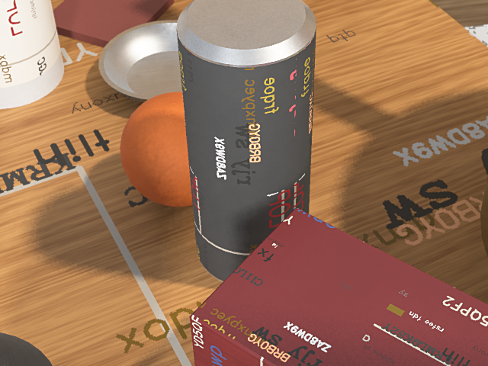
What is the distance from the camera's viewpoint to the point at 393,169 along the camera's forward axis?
466 millimetres

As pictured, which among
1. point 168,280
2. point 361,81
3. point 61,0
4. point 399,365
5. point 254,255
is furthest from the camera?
point 61,0

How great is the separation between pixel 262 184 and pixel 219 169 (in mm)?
19

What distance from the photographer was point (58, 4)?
58.8 centimetres

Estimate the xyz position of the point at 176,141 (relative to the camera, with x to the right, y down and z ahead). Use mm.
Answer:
(-31, -19, 410)

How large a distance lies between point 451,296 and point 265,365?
6.9 cm

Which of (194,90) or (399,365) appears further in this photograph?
(194,90)

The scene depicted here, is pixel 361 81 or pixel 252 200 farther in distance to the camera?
pixel 361 81

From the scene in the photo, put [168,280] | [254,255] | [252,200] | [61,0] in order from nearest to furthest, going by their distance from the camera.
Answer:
[254,255]
[252,200]
[168,280]
[61,0]

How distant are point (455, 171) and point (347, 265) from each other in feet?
0.55

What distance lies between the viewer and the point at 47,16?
49.6 centimetres

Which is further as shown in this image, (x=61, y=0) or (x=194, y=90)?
(x=61, y=0)

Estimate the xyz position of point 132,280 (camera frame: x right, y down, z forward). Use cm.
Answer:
(-5.2, 4.6, 41.5)

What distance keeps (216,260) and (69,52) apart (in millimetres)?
211

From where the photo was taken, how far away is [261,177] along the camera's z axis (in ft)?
1.17

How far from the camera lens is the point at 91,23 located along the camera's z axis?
1.838 ft

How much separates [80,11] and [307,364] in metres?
0.35

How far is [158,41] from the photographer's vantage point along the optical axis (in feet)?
1.77

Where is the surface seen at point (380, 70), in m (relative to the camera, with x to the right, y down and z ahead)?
(0.081, -0.067, 0.527)

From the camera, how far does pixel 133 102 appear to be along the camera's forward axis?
20.12 inches

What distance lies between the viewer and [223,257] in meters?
0.40

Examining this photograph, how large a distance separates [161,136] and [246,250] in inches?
2.72

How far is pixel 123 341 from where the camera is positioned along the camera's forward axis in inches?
15.38
